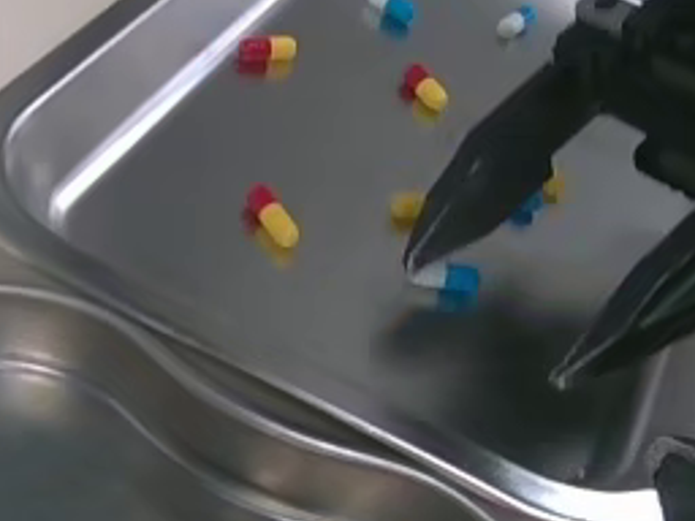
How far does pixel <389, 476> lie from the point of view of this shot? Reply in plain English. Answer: Estimated at 226 mm.
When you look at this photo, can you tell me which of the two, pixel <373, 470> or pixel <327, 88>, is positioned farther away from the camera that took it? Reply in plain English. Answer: Pixel <327, 88> sits farther back.
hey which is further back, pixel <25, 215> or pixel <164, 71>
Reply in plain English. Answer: Pixel <164, 71>, by depth.
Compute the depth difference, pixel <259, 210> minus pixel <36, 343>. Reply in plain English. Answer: 62 mm.
